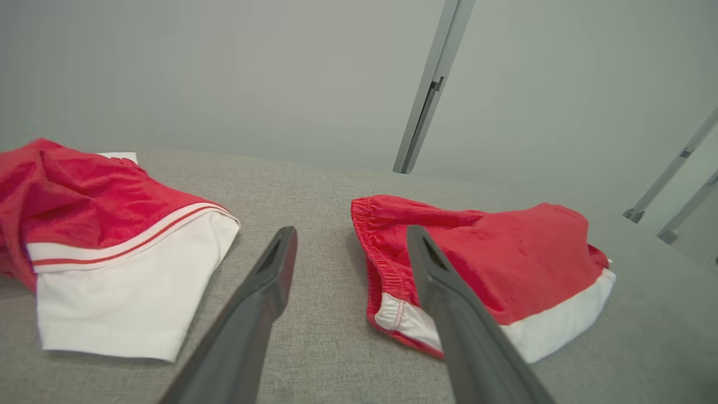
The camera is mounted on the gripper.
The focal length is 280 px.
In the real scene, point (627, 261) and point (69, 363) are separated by 0.592 m, point to point.
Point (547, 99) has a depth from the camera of 0.739 m.
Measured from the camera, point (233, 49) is 0.543 m away.
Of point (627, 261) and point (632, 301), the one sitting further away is point (627, 261).
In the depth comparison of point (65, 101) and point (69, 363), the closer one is point (69, 363).
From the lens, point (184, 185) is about 0.303 m away.
